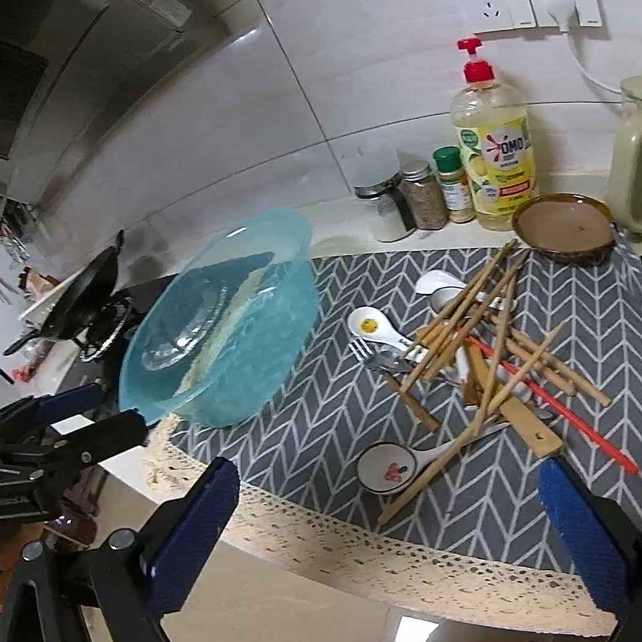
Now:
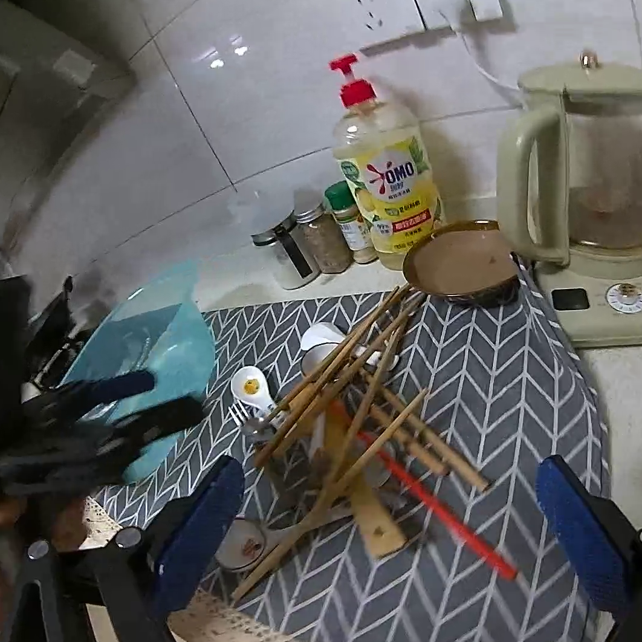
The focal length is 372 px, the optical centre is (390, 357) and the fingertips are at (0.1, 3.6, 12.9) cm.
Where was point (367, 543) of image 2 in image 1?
[529, 447]
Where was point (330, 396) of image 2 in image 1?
[464, 332]
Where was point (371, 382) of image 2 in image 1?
[498, 321]
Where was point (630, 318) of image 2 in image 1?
out of view
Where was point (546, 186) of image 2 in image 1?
out of view
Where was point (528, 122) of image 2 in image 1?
[639, 124]
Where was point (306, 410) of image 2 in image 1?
[446, 343]
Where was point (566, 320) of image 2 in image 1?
out of view
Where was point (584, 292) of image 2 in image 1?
out of view
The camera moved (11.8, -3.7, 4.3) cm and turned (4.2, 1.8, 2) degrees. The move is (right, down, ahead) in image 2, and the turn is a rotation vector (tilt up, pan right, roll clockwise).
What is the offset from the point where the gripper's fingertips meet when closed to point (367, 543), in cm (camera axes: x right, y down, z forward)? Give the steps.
Same point in image 1: (529, 447)
Lens distortion: too large to triangulate
Depth by eye ≈ 22.1 cm
Right of the camera ≈ -1.5 cm
Down from the camera ≈ 12.2 cm
Offset = (right, down, depth) - fingertips = (-1.5, 12.2, 22.1) - (0.1, 3.6, 12.9) = (-1.6, 8.6, 9.2) cm
Is that point where the fingertips would close? no
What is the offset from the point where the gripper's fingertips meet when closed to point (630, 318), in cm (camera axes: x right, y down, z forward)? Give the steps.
Same point in image 1: out of view, so can't triangulate
Depth by eye ≈ 26.3 cm
Right of the camera ≈ 20.1 cm
Down from the camera ≈ -3.2 cm
Offset = (right, down, depth) - fingertips = (20.1, -3.2, 26.3) - (0.1, 3.6, 12.9) = (20.0, -6.8, 13.4) cm
Is that point where the fingertips would close? no
